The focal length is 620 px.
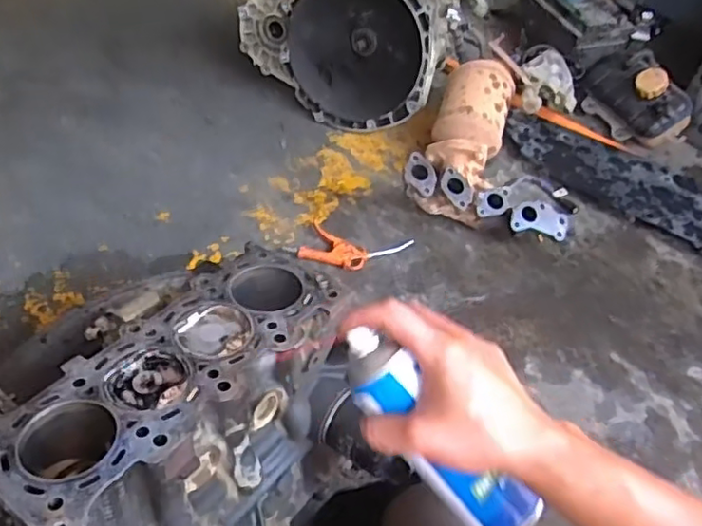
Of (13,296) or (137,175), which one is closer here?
(13,296)

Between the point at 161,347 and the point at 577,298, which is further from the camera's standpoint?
the point at 577,298

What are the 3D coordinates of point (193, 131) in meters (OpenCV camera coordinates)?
(-0.342, -0.284, 1.324)

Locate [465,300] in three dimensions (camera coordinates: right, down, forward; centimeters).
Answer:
(20.4, 6.7, 113.3)

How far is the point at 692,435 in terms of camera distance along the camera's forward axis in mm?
1013

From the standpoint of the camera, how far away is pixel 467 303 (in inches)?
44.48

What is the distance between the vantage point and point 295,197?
1.24 meters

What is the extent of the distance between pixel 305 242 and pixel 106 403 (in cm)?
66.7

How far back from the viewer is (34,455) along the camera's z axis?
1.603 feet

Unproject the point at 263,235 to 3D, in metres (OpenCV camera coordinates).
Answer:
(-0.166, -0.051, 1.165)

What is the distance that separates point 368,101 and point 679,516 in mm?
1198

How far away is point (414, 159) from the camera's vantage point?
3.735ft

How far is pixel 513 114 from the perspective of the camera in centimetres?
147.5

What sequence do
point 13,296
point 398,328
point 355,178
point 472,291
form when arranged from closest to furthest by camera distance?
point 398,328 → point 13,296 → point 472,291 → point 355,178

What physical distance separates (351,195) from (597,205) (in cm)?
50.7

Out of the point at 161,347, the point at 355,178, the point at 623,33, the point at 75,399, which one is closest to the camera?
the point at 75,399

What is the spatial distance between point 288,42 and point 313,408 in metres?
0.93

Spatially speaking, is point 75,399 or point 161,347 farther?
point 161,347

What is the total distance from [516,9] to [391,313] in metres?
1.50

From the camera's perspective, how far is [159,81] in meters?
1.44

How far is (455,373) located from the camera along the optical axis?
40.6 centimetres

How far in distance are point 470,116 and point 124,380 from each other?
0.92m

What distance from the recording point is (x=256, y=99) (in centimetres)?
143.8
